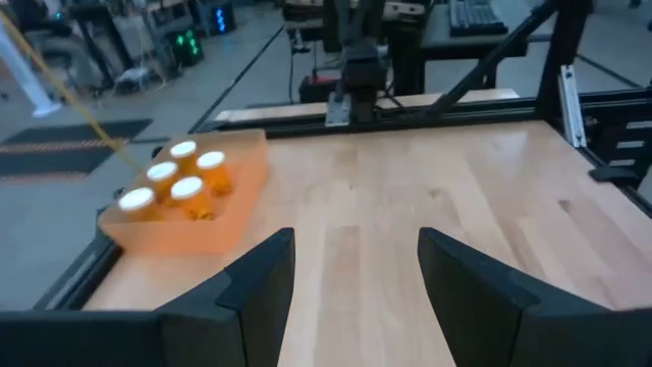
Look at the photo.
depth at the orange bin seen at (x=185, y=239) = 441 mm
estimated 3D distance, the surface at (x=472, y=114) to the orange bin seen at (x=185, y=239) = 580 mm
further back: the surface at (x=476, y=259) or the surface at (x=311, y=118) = the surface at (x=311, y=118)
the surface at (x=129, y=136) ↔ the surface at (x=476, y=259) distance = 3323 mm
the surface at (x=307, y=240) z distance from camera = 460 mm
